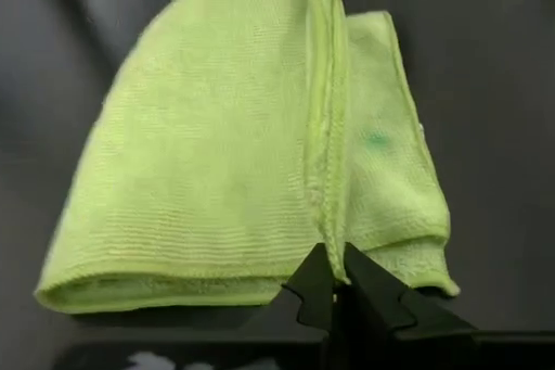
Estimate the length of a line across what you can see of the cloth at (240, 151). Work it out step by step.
Actual size ≈ 13.7 cm
Opposite edges: (82, 158), (424, 143)
Size in pixels = √((424 − 82)² + (158 − 143)²) = 342 px
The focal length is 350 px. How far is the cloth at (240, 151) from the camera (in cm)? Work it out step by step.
Distance = focal length × actual size ÷ size in pixels = 350 × 13.7 ÷ 342 = 14.0 cm
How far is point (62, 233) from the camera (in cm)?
12.1
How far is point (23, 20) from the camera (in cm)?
26.4
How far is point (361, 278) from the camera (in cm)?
8.0
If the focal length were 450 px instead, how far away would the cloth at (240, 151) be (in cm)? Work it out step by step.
Distance = focal length × actual size ÷ size in pixels = 450 × 13.7 ÷ 342 = 18.0 cm
